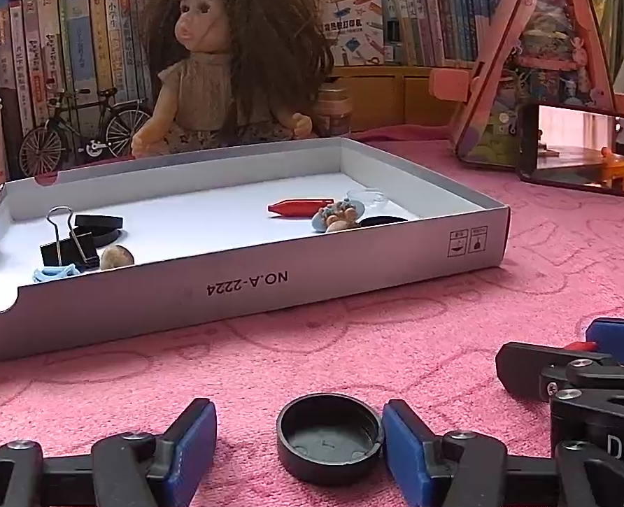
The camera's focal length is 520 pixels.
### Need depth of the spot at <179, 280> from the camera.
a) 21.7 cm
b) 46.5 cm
a

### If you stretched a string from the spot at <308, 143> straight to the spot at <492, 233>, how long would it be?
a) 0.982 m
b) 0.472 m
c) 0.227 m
c

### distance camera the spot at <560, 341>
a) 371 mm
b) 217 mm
b

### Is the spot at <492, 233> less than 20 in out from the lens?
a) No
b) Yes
b

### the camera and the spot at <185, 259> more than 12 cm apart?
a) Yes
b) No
a

